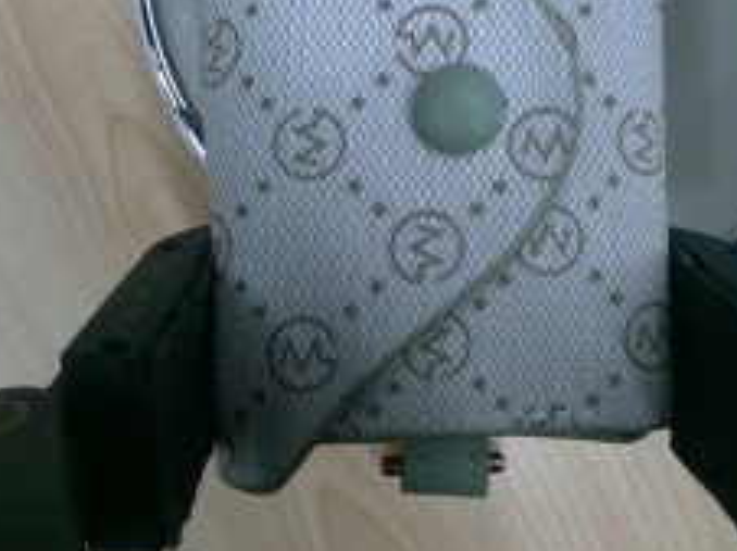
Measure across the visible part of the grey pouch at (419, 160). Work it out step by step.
Actual span ≈ 5.5 cm
Edge pixels: (209, 166), (662, 155)
Span in the image = sqrt((662 - 209)^2 + (166 - 155)^2) = 453 px
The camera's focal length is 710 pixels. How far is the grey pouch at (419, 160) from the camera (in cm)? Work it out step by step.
Depth = focal length * actual span / span in the image = 710 * 5.5 / 453 = 8.6 cm
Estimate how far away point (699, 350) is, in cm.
8.3
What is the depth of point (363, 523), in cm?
22.1
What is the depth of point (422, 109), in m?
0.081
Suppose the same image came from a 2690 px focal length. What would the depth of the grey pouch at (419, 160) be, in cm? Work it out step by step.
Depth = focal length * actual span / span in the image = 2690 * 5.5 / 453 = 32.7 cm
